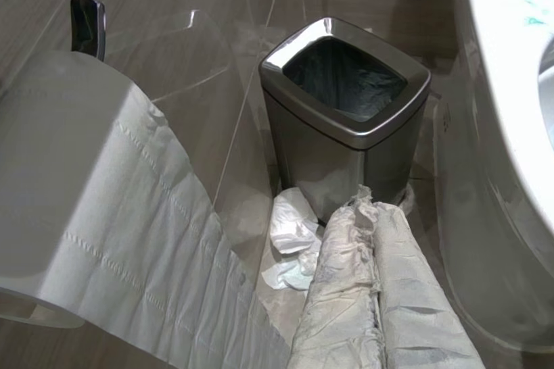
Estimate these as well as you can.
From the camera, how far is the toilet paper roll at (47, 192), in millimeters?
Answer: approx. 155 mm
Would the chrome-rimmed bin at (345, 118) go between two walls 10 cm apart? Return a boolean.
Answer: false
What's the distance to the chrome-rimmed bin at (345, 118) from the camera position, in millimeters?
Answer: approx. 592 mm
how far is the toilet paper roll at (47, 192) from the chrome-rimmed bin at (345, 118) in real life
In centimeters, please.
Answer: approx. 47.5 cm
